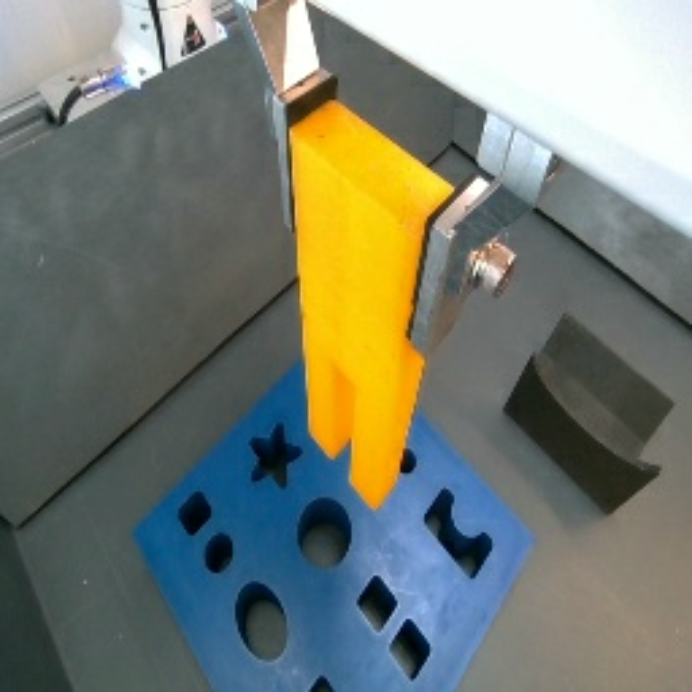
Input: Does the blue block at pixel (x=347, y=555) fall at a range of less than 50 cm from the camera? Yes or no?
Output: Yes.
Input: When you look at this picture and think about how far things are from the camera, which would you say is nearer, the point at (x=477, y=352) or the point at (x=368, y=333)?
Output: Closer: the point at (x=368, y=333)
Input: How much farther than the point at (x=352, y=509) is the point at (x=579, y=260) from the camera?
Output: Something like 19.7 cm.
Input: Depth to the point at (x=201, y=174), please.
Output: Approximately 43.8 cm.
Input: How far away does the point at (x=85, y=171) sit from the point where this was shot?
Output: I'd estimate 38.4 cm.
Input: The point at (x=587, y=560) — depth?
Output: 37.6 cm.
